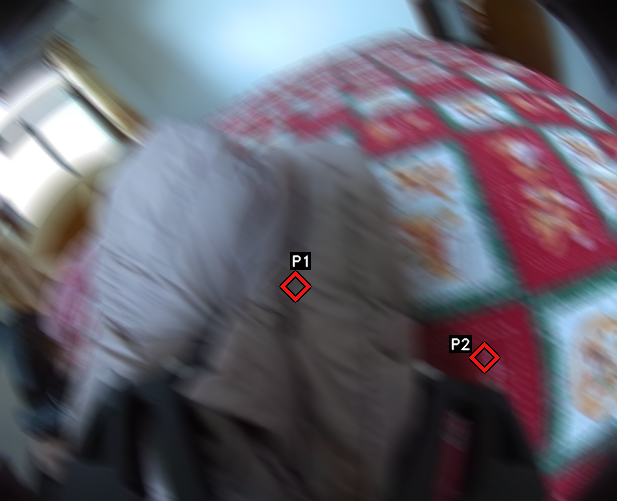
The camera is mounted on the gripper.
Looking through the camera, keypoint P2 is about 8 cm away.
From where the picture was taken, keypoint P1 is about 9 cm away.
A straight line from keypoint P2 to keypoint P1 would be 9 cm long.
